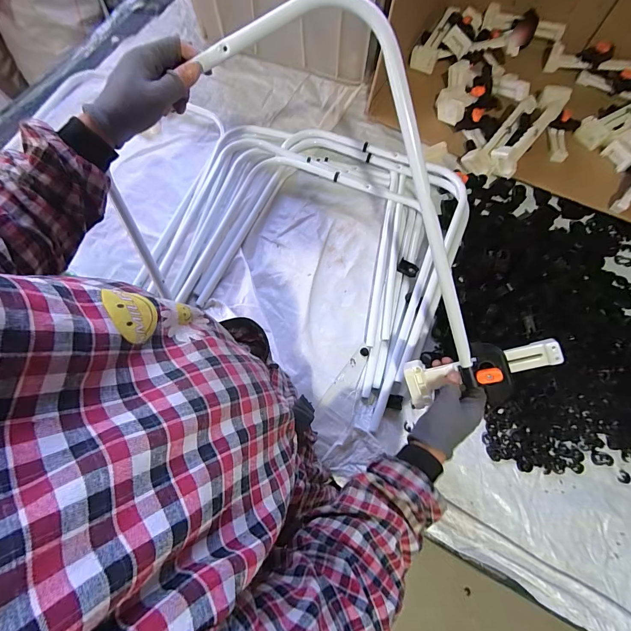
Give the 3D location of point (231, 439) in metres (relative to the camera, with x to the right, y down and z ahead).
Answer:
(-0.050, 0.074, 0.203)

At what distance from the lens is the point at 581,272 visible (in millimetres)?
689

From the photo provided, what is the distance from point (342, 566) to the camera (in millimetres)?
307

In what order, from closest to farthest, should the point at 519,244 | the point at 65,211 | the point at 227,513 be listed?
1. the point at 227,513
2. the point at 65,211
3. the point at 519,244

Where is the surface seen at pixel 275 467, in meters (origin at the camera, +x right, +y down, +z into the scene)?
(-0.028, 0.107, 0.242)

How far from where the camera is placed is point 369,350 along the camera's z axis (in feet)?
2.092

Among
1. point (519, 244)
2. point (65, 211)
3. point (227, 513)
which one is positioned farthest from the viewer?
point (519, 244)

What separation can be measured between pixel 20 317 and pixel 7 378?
0.023 meters

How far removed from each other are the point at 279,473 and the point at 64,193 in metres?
0.354

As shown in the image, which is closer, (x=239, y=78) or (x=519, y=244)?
(x=519, y=244)

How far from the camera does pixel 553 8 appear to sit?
947 mm

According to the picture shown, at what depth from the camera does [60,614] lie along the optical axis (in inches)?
4.16

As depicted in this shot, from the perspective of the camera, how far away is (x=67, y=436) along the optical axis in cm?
14.8

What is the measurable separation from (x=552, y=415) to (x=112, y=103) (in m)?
0.783

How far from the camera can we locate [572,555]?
54.7cm

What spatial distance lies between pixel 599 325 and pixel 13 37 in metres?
1.943

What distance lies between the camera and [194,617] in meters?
0.136

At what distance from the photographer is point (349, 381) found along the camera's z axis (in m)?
0.623

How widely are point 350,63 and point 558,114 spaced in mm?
499

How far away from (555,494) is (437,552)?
82.8 centimetres

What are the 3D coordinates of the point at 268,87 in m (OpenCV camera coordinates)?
(-0.121, -0.585, 0.877)

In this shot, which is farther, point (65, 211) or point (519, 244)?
point (519, 244)

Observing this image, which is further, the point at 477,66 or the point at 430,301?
the point at 477,66
